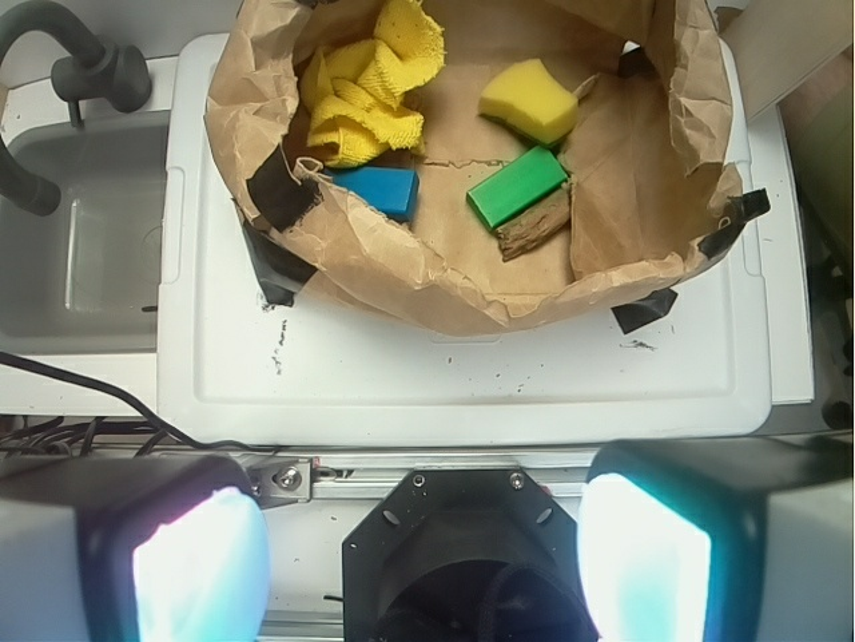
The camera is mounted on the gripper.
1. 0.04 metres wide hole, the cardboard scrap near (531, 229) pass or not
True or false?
true
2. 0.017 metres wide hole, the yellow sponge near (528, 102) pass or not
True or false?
false
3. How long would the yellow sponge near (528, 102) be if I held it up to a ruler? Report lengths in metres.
0.060 metres or so.
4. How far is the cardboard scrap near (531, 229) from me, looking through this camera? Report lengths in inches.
11.2 inches from the camera.
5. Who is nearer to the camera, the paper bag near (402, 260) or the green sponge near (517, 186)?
That would be the paper bag.
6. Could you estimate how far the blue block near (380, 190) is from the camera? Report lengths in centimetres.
It's 27.6 centimetres away.
